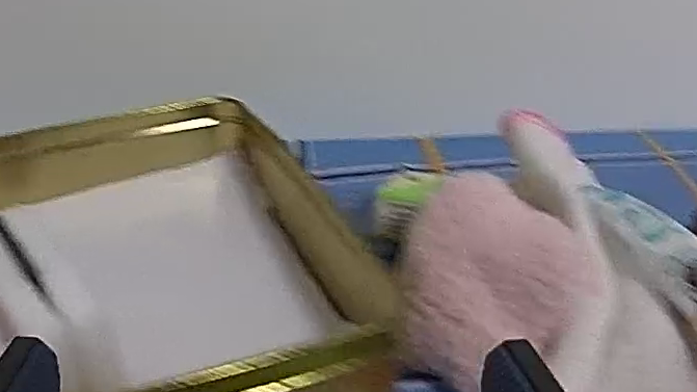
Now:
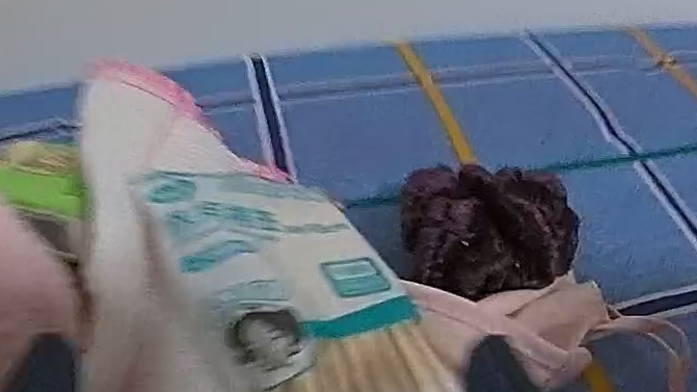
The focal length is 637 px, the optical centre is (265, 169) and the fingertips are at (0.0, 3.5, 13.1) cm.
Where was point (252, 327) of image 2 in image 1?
out of view
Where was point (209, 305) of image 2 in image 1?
[671, 260]
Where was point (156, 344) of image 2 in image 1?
[625, 290]
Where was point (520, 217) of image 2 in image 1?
out of view
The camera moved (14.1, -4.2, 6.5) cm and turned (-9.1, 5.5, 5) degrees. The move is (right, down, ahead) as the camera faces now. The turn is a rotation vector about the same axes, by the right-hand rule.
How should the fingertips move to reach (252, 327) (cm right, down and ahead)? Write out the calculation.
In image 1: out of view, so can't triangulate
Depth ≈ 14.1 cm
Right of the camera = (x − centre x) × depth / focal length = (252 − 265) × 14.1 / 637 = -0.3 cm
Down from the camera = (y − centre y) × depth / focal length = (327 − 169) × 14.1 / 637 = 3.5 cm
From the fingertips = (right, down, depth) − fingertips = (-0.3, 3.5, 14.1) − (0.0, 3.5, 13.1) = (-0.3, 0.0, 1.0) cm
Would the fingertips close on that exact spot? maybe
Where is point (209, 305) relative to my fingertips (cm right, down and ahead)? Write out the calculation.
In image 1: (671, 260)
Lens distortion: too large to triangulate
Depth ≈ 14.5 cm
Right of the camera = (x − centre x) × depth / focal length = (209 − 265) × 14.5 / 637 = -1.3 cm
Down from the camera = (y − centre y) × depth / focal length = (305 − 169) × 14.5 / 637 = 3.1 cm
From the fingertips = (right, down, depth) − fingertips = (-1.3, 3.1, 14.5) − (0.0, 3.5, 13.1) = (-1.3, -0.4, 1.4) cm
Would the fingertips close on that exact spot? no
